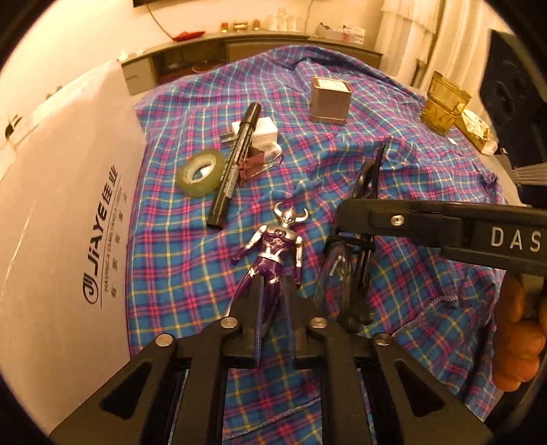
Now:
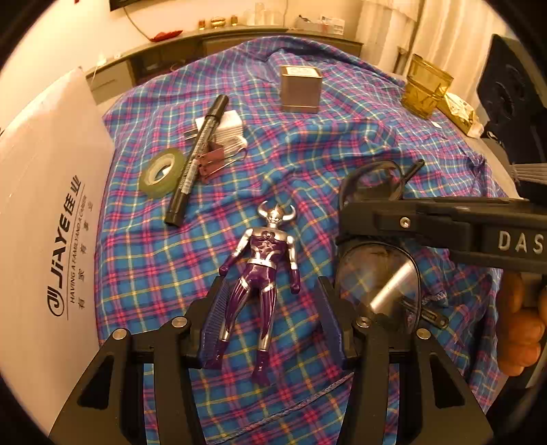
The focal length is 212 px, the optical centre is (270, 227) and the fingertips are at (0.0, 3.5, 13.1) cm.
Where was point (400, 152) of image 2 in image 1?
[418, 168]
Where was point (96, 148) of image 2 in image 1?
[131, 141]
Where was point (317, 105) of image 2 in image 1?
[345, 118]
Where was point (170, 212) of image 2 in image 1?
[213, 214]
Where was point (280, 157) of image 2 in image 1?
[312, 167]
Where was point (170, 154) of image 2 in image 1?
[210, 156]
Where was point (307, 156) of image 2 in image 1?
[334, 168]
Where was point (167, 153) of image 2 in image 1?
[205, 154]
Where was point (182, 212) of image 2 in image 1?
[224, 214]
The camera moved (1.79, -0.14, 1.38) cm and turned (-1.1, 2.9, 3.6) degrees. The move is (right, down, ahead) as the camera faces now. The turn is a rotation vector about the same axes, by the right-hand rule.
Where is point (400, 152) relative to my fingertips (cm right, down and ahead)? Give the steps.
Same point in image 1: (418, 168)
Lens distortion: too large to triangulate
Depth by eye: about 15.9 cm
Right of the camera: about 12.0 cm
Down from the camera: about -6.9 cm
From the fingertips = (right, down, depth) - fingertips = (12.0, -6.9, 15.9) - (0.0, 3.5, 13.1) = (12.0, -10.4, 2.8) cm
Between the fingers? no
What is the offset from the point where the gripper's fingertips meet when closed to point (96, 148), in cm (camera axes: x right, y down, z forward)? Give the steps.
Same point in image 1: (131, 141)
Lens distortion: too large to triangulate
Depth by eye: about 14.5 cm
Right of the camera: about -17.3 cm
Down from the camera: about -7.8 cm
From the fingertips = (right, down, depth) - fingertips = (-17.3, -7.8, 14.5) - (0.0, 3.5, 13.1) = (-17.3, -11.3, 1.4) cm
Between the fingers? no
